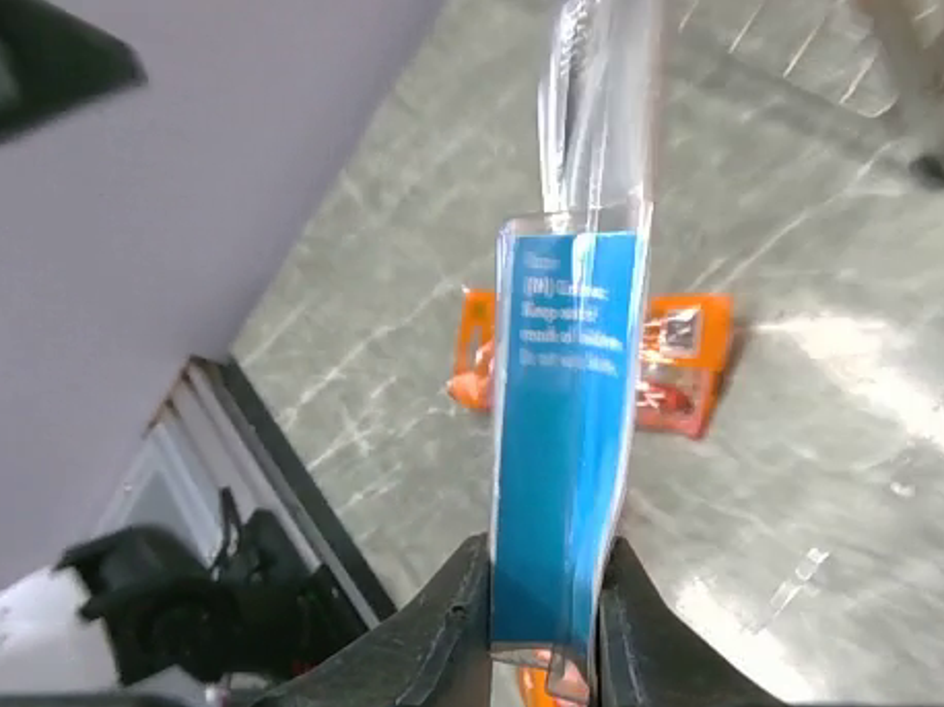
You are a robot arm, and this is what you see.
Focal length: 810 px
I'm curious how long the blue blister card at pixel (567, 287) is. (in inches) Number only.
2.4

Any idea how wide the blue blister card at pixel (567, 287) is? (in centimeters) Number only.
2.0

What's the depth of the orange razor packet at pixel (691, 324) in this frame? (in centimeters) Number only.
41.9

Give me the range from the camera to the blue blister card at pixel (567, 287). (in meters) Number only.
0.118

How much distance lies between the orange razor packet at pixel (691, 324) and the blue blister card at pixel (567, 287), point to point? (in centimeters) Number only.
30.9

